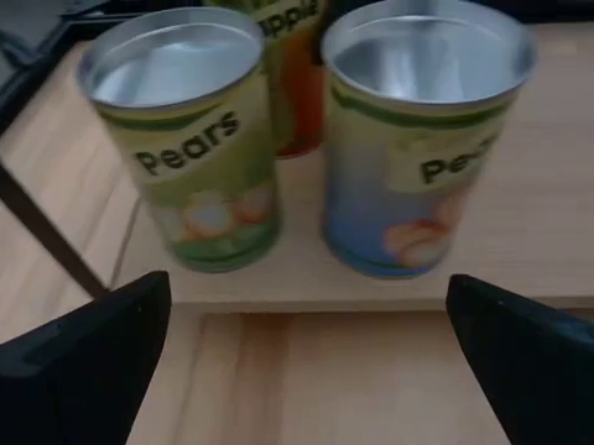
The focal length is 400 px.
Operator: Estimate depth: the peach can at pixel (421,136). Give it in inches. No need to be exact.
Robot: 5
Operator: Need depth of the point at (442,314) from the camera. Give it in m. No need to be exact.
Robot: 0.22
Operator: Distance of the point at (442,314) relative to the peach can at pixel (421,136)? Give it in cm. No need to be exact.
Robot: 13
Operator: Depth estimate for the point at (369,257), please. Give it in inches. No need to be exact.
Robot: 7
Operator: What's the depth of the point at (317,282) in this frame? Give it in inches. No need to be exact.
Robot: 7
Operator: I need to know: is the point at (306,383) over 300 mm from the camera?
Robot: no
